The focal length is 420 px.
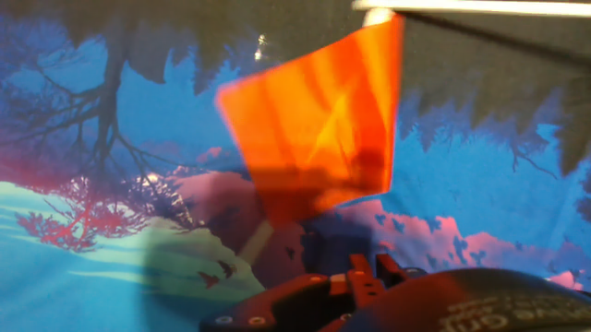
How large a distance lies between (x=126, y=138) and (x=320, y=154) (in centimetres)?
17.3

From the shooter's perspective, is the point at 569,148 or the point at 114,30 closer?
the point at 114,30

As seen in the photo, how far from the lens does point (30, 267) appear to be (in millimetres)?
375

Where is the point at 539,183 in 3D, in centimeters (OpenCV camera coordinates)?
(23.6, 1.5, 41.6)

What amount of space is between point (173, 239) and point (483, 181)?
0.301 m

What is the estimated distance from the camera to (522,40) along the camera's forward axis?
1.287 feet

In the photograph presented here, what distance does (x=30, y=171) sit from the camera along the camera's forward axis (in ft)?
1.195

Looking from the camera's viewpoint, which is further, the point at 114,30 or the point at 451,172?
the point at 451,172

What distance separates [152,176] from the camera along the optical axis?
0.375 metres

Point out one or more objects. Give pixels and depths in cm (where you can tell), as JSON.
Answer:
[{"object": "flag", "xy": [318, 120], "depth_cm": 38.3}, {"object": "stick", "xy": [462, 6]}]

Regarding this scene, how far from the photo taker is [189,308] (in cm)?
39.6

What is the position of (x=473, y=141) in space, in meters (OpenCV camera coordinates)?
(0.165, -0.025, 0.402)

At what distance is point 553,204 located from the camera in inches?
16.54

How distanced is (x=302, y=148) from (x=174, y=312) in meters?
0.195

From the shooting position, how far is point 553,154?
1.354ft

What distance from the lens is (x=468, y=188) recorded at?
0.408 m

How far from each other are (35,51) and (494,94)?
409 millimetres
